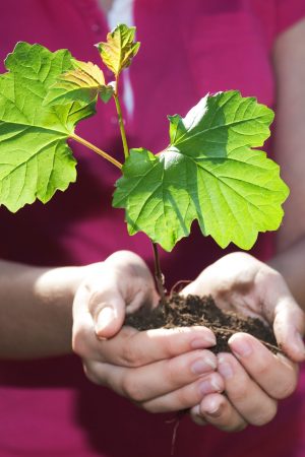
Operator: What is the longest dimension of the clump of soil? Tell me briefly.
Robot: around 9.5 cm
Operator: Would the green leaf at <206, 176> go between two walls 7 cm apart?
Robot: No
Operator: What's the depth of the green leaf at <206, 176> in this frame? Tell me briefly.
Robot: Depth: 67.7 cm.
